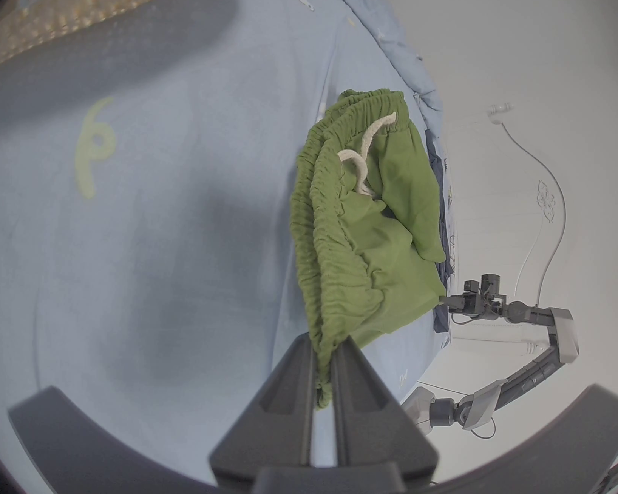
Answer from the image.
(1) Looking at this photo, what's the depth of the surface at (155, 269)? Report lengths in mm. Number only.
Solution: 85
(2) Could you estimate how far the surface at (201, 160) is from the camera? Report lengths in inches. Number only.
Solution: 4.0
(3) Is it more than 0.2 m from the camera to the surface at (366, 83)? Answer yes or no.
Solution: yes
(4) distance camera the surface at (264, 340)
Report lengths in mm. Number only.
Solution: 127
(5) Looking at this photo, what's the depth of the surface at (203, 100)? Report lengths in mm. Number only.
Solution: 97
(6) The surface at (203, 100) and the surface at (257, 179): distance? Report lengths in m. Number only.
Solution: 0.064
